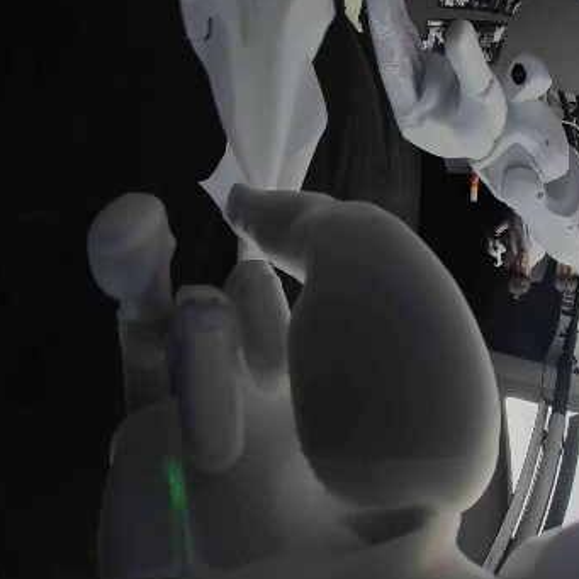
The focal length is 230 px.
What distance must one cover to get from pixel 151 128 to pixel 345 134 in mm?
734

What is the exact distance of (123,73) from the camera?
0.269 meters

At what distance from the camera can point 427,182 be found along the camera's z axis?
215.6 cm

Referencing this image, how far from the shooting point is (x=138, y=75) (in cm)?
28.9

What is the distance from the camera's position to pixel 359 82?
840mm

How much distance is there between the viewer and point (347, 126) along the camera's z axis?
32.11 inches

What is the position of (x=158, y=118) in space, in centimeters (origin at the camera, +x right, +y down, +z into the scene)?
(-25.5, -25.7, 34.3)

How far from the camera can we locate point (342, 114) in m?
0.776

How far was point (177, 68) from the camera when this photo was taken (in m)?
0.336

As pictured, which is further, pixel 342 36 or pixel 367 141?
pixel 367 141

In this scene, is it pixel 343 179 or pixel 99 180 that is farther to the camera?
pixel 343 179

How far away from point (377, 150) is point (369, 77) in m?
0.323

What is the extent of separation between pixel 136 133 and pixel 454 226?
2.692m

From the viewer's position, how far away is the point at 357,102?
854 millimetres

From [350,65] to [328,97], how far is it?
0.873 ft

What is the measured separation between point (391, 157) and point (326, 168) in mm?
808

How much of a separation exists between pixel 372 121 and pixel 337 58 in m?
0.395

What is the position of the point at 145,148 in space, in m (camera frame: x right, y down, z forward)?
(-0.273, -0.204, 0.342)

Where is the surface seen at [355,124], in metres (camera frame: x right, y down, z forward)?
(0.292, -0.579, 0.867)

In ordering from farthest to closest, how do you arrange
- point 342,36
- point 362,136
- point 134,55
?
point 362,136 → point 342,36 → point 134,55

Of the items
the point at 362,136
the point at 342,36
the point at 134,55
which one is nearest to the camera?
the point at 134,55

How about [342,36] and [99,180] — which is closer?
[99,180]

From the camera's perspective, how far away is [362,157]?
3.135 ft
